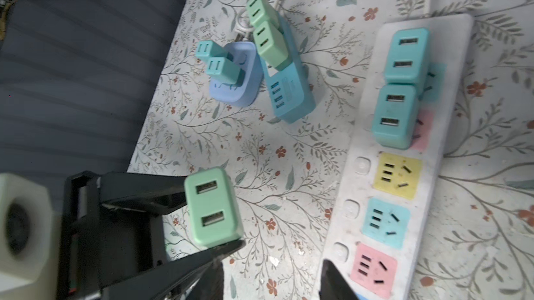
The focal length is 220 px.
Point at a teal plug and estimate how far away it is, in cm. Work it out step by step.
Position in the image: (210, 197)
Endpoints: (189, 213), (236, 201)
Apparent size = √((236 − 189)² + (213 − 201)²) = 49 px
Real size ≈ 2.7 cm
Depth = focal length × real size / apparent size = 220 × 2.7 / 49 = 12.1 cm
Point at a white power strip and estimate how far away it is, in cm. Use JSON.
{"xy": [450, 29], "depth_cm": 19.4}
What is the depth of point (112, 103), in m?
0.563
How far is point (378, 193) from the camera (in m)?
0.206
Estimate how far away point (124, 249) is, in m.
0.147
